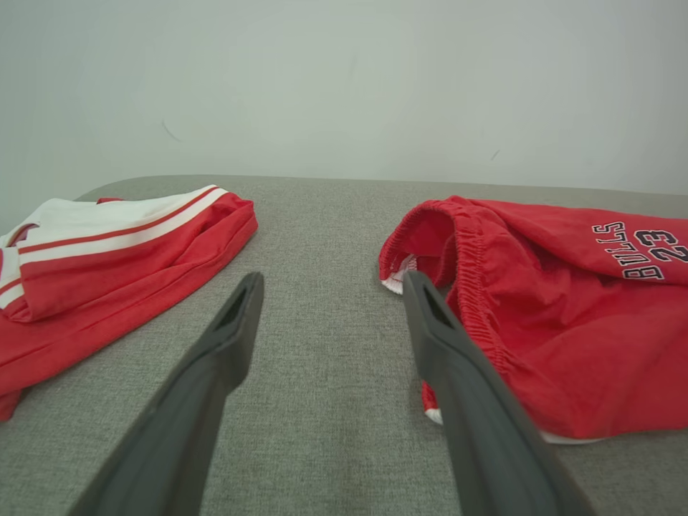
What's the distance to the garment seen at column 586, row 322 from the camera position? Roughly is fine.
0.22 meters.
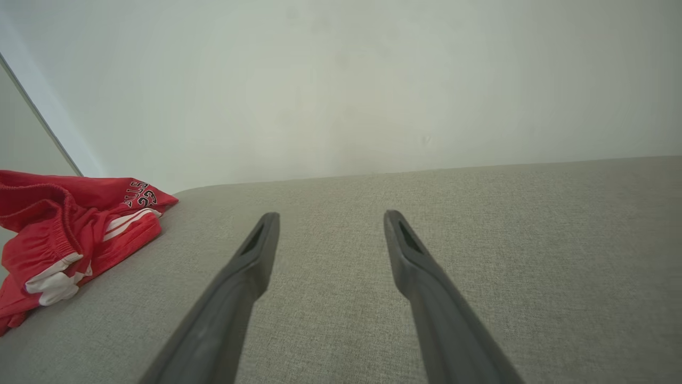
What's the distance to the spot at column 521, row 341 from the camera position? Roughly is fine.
0.15 meters.
